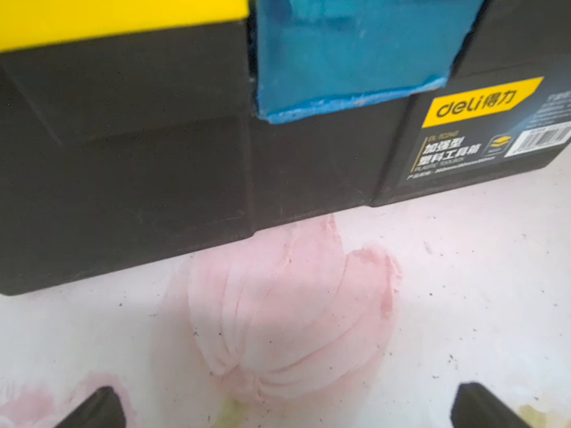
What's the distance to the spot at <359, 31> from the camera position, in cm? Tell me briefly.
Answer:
Looking through the camera, the spot at <359, 31> is about 8.9 centimeters away.
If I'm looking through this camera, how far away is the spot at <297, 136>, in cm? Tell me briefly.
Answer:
Measured from the camera, the spot at <297, 136> is 13.5 centimeters away.
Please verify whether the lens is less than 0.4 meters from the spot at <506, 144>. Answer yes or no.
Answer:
yes
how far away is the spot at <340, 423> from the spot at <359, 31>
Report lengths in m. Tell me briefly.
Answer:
The Euclidean distance from the spot at <359, 31> to the spot at <340, 423> measures 0.144 meters.
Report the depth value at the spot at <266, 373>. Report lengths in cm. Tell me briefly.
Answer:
The range from the camera to the spot at <266, 373> is 16.3 centimeters.
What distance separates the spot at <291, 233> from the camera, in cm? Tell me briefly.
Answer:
The spot at <291, 233> sits 20.0 centimeters from the camera.
